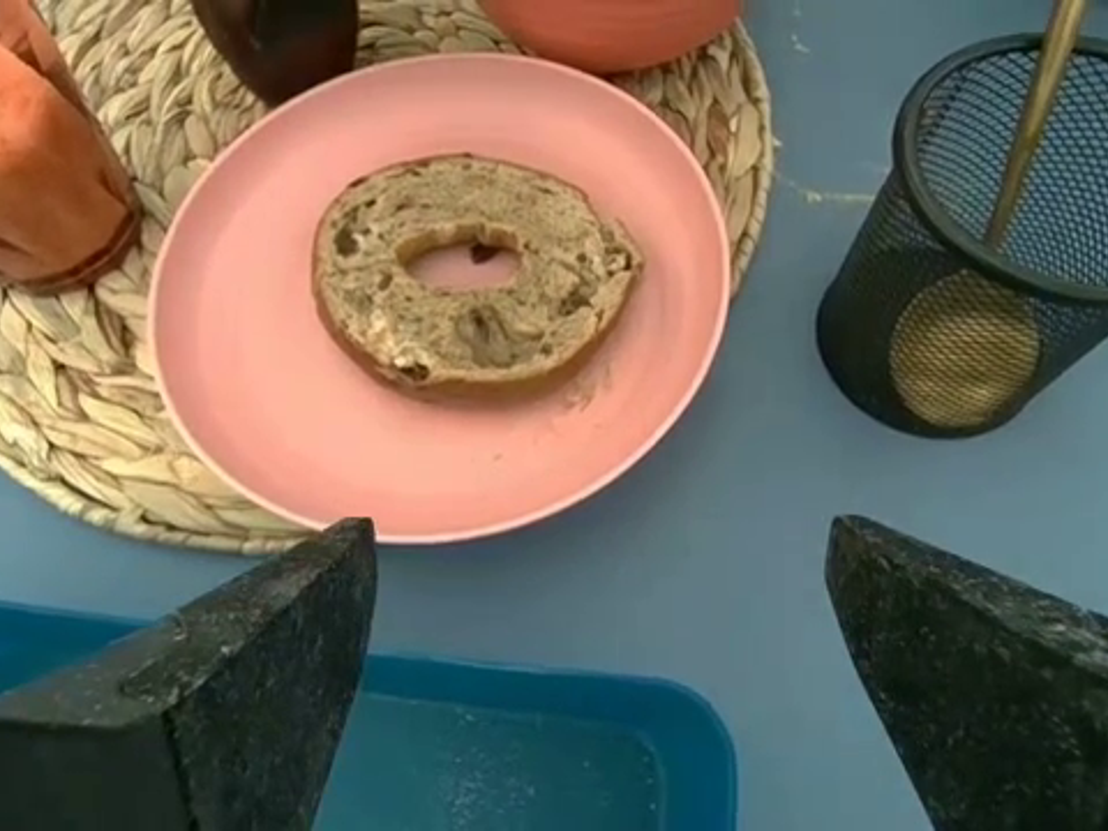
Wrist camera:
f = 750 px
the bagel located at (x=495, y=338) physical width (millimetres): 113
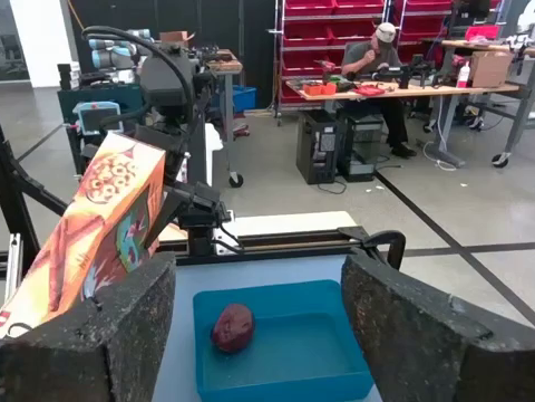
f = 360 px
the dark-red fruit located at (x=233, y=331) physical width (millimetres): 57
